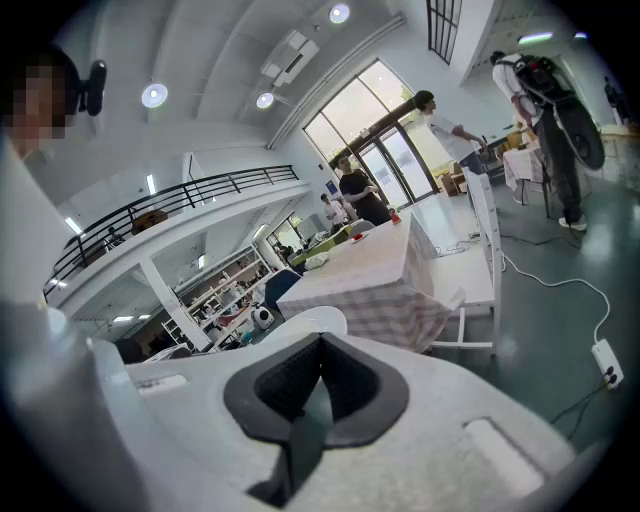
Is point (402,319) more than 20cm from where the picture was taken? yes
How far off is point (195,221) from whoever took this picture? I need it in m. 2.531m
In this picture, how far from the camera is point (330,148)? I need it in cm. 440.5cm
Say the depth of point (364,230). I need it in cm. 140.9cm
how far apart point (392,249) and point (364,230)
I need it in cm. 92.4cm
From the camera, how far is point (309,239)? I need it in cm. 266.9cm
